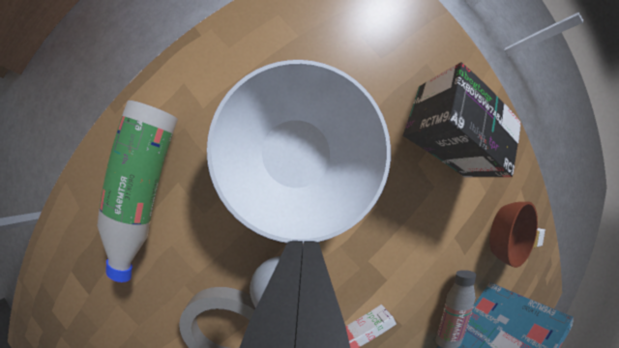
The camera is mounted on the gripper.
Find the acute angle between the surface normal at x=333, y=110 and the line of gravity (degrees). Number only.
48
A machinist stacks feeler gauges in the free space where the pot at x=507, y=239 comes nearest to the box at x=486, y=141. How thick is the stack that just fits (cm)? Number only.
9.5
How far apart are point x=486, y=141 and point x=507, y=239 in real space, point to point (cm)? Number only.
17.5
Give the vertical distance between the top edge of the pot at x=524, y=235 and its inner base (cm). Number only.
3.8
